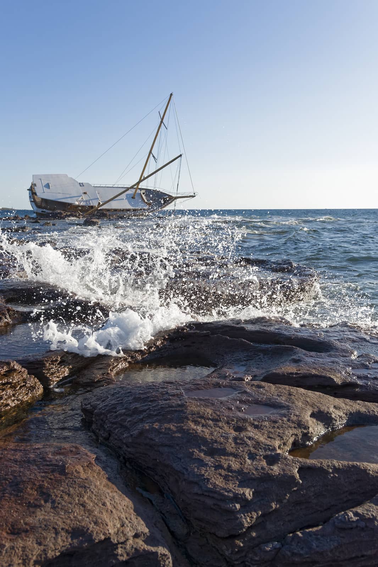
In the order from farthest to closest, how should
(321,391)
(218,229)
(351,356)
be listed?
(218,229) > (351,356) > (321,391)

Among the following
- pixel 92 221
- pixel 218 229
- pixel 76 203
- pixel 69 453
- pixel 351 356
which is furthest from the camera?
pixel 76 203

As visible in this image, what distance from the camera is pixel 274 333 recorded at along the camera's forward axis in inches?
188

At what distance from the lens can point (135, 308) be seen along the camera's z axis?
6.15 meters

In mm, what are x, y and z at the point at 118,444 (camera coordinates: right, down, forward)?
(-499, 1142, 2662)

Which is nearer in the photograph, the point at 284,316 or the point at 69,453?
the point at 69,453

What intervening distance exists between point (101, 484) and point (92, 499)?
0.13 meters

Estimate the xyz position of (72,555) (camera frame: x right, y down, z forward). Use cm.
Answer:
(-55, 129, 179)

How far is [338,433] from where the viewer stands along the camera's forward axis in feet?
9.44

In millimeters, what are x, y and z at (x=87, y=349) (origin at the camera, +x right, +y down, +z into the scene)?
(-1178, 765, 4371)

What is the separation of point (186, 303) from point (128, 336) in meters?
2.59

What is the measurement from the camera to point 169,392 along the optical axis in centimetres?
308

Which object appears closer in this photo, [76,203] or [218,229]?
[218,229]

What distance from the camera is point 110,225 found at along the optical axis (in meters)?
30.0

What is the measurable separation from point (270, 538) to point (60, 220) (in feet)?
128

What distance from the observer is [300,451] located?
262 cm

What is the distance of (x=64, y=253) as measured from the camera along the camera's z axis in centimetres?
1144

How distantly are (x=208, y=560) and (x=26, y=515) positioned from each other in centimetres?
96

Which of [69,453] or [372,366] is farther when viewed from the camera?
[372,366]

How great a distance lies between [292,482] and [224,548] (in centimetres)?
51

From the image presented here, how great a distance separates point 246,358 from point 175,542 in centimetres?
245

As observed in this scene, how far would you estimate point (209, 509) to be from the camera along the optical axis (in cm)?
203

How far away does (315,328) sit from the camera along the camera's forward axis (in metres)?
5.34
